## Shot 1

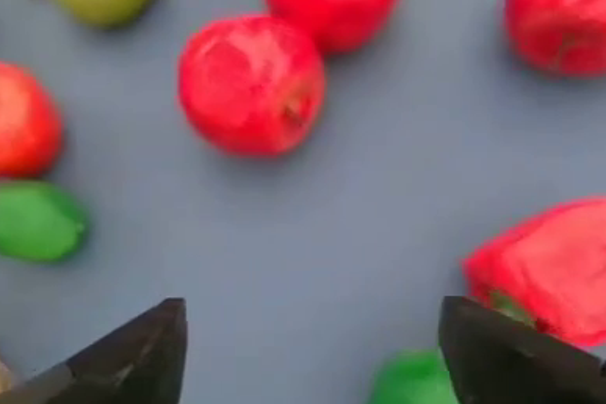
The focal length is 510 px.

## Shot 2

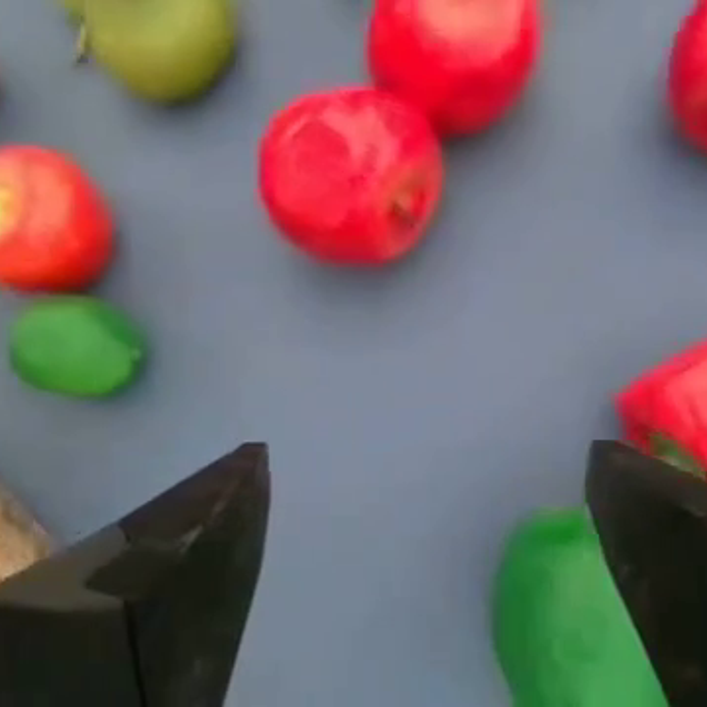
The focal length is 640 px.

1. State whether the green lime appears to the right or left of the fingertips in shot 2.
left
